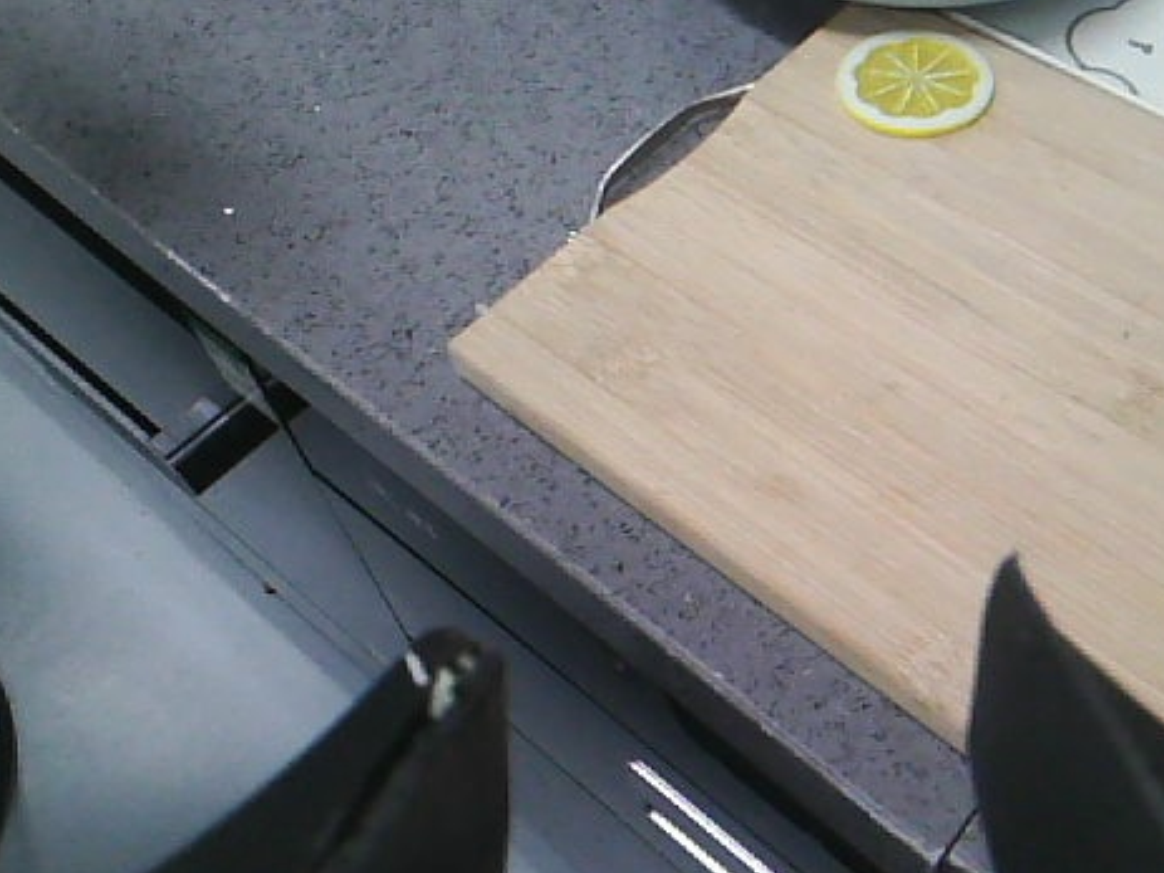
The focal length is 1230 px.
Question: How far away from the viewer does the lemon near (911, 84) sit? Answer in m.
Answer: 0.467 meters or so.

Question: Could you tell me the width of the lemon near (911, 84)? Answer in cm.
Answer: I'd estimate 5.7 centimeters.

